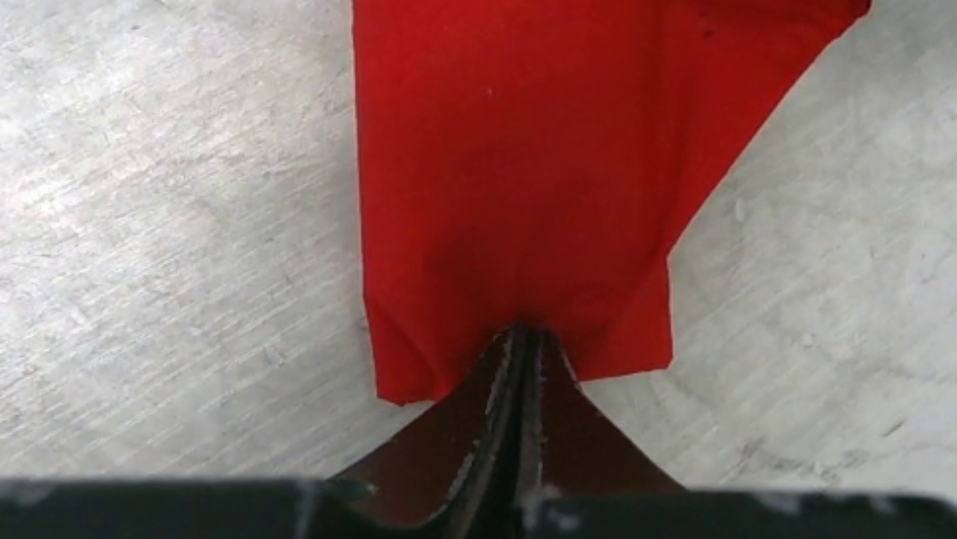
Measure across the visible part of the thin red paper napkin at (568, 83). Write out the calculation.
Real size ≈ 8.8 cm
Endpoints: (355, 87), (795, 79)
Size in pixels = √((795 − 355)² + (87 − 79)²) = 440 px
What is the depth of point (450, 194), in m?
0.141
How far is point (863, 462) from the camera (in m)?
0.182
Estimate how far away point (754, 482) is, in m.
0.174
